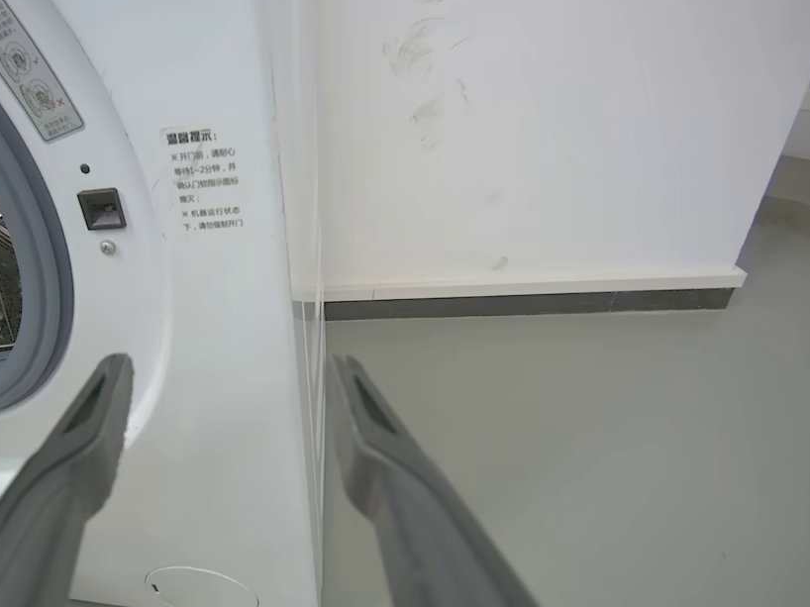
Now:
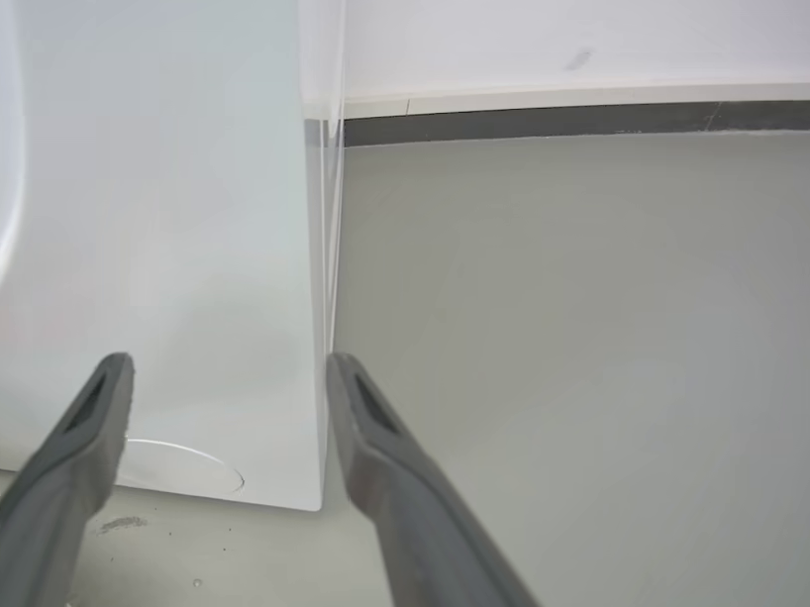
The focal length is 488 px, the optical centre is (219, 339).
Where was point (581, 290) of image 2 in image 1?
[518, 443]
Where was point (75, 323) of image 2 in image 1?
[154, 480]
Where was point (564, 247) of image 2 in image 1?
[503, 407]
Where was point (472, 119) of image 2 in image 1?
[425, 303]
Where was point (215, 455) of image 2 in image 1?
[237, 578]
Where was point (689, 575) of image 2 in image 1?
out of view
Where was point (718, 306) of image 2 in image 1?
[625, 455]
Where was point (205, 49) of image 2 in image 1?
[253, 361]
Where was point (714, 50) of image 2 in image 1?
[601, 255]
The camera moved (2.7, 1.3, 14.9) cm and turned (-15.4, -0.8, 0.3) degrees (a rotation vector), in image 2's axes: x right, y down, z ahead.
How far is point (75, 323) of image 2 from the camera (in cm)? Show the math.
In image 1: (154, 480)
Lens distortion: small
Without the rotation = (154, 480) rotated by (15.4, 0.8, -0.3) degrees = (164, 345)
Shift in x = 164 - 75 = 89 px
Pixels from centre = 164 - 219 = -55 px
Depth = (focal length * move right - pixels from centre * move ahead) / shift = (488 * 2.7 - (-55) * 14.9) / 89 = (1317.6 - (-819.5)) / 89 = 2137.1 / 89 = 24.0 cm
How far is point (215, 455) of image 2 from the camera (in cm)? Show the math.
In image 1: (237, 578)
Lens distortion: small
Without the rotation = (237, 578) rotated by (15.4, 0.8, -0.3) degrees = (243, 431)
Shift in x = 243 - 215 = 28 px
Pixels from centre = 243 - 219 = 24 px
Depth = (focal length * move right - pixels from centre * move ahead) / shift = (488 * 2.7 - 24 * 14.9) / 28 = (1317.6 - 357.6) / 28 = 960 / 28 = 34.3 cm
